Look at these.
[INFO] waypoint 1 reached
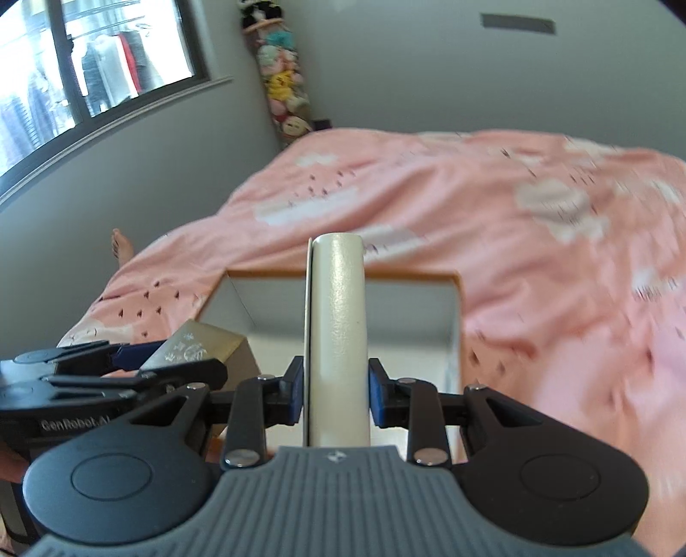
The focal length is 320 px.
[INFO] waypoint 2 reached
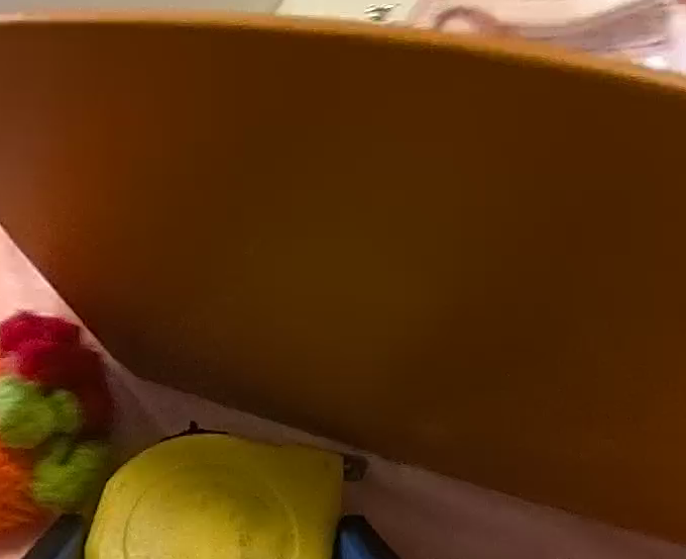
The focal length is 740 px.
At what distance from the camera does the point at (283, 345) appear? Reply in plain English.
The camera is 135 millimeters from the point at (283, 345).
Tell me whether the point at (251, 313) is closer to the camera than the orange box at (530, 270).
nope
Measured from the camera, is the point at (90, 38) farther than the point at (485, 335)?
nope
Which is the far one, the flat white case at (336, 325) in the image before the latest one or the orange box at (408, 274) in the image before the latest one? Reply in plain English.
Probably the orange box.
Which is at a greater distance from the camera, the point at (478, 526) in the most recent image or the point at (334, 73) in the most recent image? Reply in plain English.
the point at (478, 526) in the most recent image
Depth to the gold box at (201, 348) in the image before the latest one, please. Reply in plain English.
The gold box at (201, 348) in the image before the latest one sits about 181 millimeters away.
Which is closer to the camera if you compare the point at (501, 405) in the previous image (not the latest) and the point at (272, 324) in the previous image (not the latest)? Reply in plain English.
The point at (501, 405) in the previous image (not the latest) is nearer the lens.
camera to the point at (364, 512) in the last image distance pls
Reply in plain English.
Around 158 millimeters.
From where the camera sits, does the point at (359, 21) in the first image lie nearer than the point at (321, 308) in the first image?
nope
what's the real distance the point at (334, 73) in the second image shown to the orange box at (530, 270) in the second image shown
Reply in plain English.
It's about 34 millimeters.
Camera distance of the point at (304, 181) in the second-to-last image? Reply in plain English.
It's 824 millimeters away.
